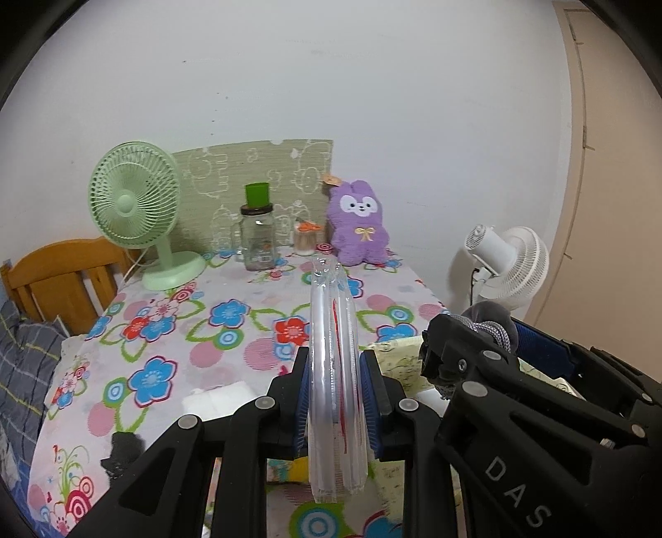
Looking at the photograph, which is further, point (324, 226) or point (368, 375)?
point (324, 226)

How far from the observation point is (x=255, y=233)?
501mm

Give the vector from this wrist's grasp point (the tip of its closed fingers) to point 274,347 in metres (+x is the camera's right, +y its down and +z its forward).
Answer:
(-0.083, 0.048, 0.220)

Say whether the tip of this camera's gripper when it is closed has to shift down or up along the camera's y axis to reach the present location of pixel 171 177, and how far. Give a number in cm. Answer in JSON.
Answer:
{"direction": "up", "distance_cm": 23.2}

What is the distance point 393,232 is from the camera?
0.725 m

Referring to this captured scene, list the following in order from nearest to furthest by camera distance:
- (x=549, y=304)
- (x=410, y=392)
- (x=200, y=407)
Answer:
(x=200, y=407), (x=410, y=392), (x=549, y=304)

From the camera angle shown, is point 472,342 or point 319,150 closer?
point 472,342

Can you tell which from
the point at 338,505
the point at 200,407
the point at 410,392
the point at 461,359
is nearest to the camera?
the point at 461,359

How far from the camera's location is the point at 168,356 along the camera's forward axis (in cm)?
31.4

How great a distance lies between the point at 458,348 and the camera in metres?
0.093

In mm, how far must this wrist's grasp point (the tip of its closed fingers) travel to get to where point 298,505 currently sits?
170

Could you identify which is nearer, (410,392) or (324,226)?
(410,392)

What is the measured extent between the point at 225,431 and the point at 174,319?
409mm

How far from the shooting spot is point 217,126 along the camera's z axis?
0.476 meters

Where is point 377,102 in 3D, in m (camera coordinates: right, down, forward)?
(0.111, -0.481, 0.517)

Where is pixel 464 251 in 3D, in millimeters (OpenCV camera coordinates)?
(464, -135, 815)

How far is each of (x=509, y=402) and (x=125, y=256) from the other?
0.797 metres

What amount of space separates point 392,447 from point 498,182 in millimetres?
938

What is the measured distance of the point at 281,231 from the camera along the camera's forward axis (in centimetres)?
65.6

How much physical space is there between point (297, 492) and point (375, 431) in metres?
0.191

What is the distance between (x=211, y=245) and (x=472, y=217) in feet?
2.689

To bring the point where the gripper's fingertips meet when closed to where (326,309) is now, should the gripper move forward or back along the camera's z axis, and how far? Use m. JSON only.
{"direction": "back", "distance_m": 0.027}

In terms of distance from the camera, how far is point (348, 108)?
20.39 inches

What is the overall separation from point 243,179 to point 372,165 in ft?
1.092

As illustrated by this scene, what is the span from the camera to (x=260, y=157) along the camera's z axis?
0.546 m

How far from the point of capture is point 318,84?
18.53 inches

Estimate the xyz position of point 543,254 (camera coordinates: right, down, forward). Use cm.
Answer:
(60.2, -10.1, 54.1)
